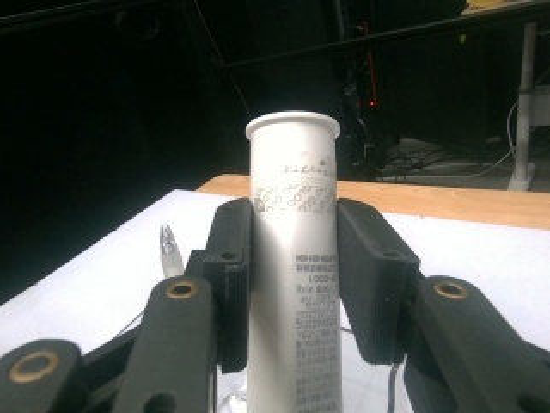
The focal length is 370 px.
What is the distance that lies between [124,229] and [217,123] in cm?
90.5

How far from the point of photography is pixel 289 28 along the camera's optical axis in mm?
1333

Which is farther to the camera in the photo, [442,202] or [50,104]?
[50,104]

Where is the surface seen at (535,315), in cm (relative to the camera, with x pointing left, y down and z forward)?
(-17.4, 7.3, 25.9)

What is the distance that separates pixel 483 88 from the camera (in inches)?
62.13

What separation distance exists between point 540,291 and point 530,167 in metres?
1.601

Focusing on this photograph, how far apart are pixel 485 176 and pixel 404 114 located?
1.579 feet

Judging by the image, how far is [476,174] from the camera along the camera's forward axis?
5.683 ft

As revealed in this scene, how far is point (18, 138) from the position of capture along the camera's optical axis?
0.901m

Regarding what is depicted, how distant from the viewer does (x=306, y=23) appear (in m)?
1.381

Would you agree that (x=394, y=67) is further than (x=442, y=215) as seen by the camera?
Yes

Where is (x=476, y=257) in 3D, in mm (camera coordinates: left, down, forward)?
(-167, 42, 320)

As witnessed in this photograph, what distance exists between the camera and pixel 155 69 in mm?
1220

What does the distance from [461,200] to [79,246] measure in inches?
38.91

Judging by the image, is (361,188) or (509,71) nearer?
(361,188)

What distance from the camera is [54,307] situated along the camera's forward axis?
0.398 m

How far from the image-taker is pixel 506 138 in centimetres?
162.5

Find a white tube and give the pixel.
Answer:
(294, 258)
